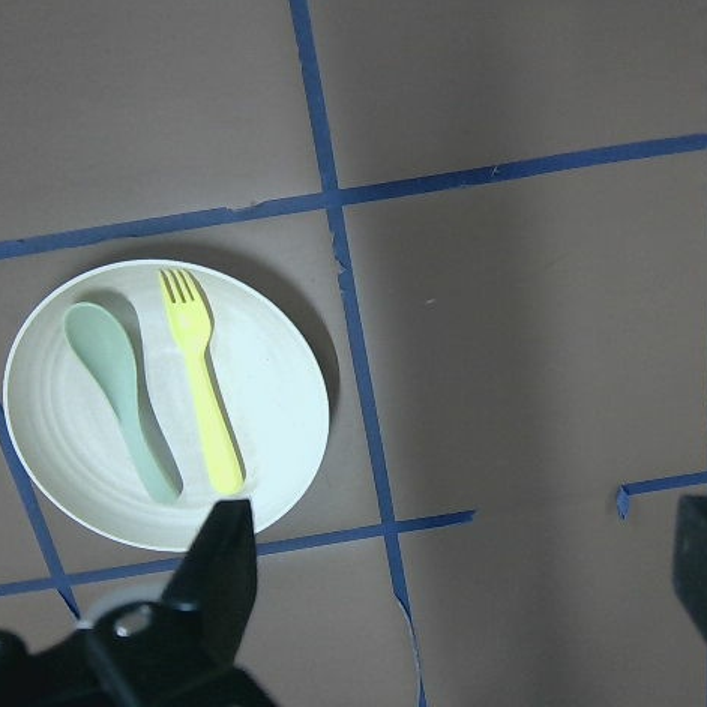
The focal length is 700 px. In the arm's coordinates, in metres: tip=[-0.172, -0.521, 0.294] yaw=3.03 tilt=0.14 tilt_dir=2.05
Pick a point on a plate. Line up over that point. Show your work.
Plate: pixel (282, 416)
Going straight down, the gripper lands at: (404, 259)
Offset right in the picture ≈ -0.083 m
Offset up in the picture ≈ -0.102 m
Picture right, in the arm's axes = (cos(yaw), sin(yaw)) = (cos(3.03), sin(3.03)) = (-0.994, 0.111)
Picture up, in the arm's axes = (-sin(yaw), cos(yaw)) = (-0.111, -0.994)
Move = offset right × picture right + offset up × picture up = -0.083 × (-0.994, 0.111) + (-0.102) × (-0.111, -0.994) = (0.094, 0.092) m
Goal = tip + move = (-0.172, -0.521) + (0.094, 0.092) = (-0.078, -0.429) m
Distance to move = √(0.094² + 0.092²) = 0.132 m
Lined up before the move (within 0.02 m)? 0.132 ≥ 0.02, so no
